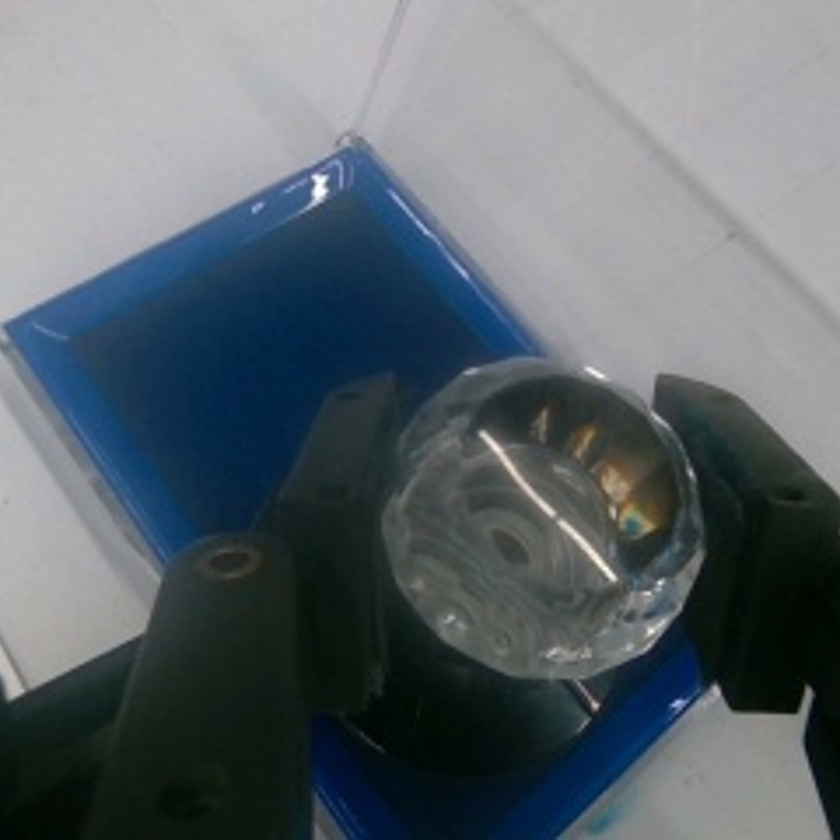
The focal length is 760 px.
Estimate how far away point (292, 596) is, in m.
0.069
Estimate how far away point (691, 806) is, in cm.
14.0
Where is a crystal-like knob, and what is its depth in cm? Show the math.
Pixel: (540, 512)
Opposite edges: (544, 362), (544, 677)
Apparent span = 677 - 362 = 315 px
True span ≈ 3.6 cm
Distance from the camera = focal length · true span / apparent span = 760 · 3.6 / 315 = 8.7 cm
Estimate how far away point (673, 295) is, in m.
0.185
